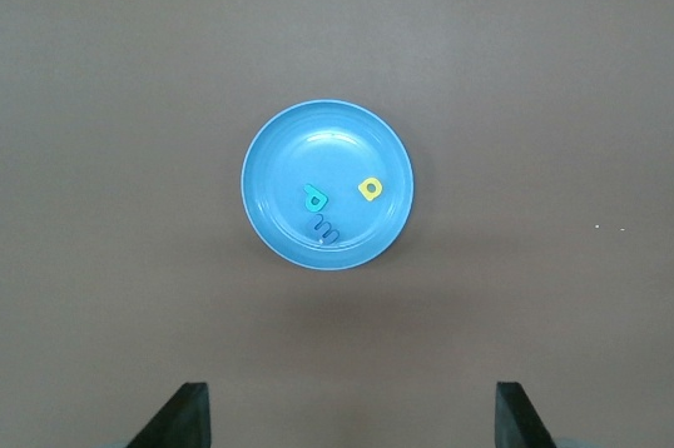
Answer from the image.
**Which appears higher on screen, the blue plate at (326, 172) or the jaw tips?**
The blue plate at (326, 172)

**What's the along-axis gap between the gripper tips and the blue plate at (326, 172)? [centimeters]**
41.4

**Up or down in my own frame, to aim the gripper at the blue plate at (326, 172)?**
up

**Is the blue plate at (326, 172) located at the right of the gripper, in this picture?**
No

